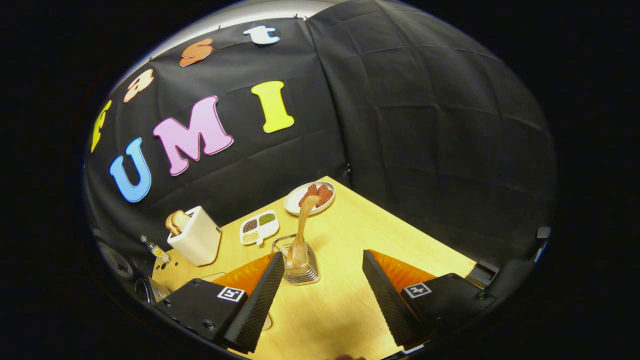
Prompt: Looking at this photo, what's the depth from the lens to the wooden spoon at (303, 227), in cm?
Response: I'd estimate 28.1 centimeters.

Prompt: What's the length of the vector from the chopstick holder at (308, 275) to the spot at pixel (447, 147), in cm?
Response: Just about 75.7 centimeters.

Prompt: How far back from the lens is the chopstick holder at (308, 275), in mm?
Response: The chopstick holder at (308, 275) sits about 266 millimeters away.

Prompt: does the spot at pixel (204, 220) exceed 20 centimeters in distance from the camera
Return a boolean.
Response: true

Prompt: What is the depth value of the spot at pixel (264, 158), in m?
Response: I'd say 0.736 meters.

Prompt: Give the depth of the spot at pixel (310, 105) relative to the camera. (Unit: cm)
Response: It's roughly 79.3 centimeters from the lens.

